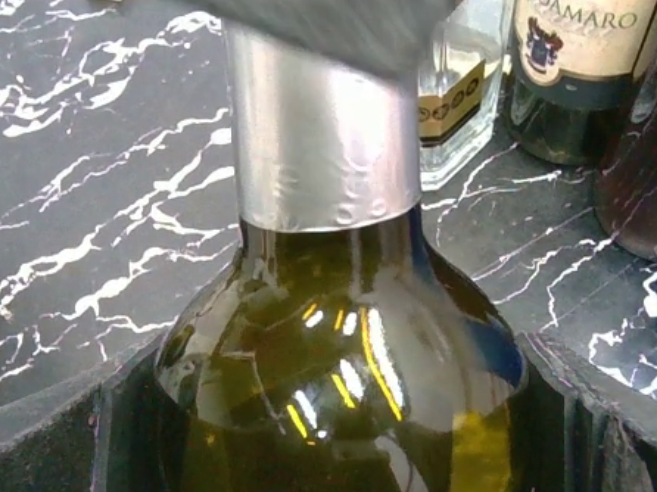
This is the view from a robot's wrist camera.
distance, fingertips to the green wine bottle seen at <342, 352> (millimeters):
55
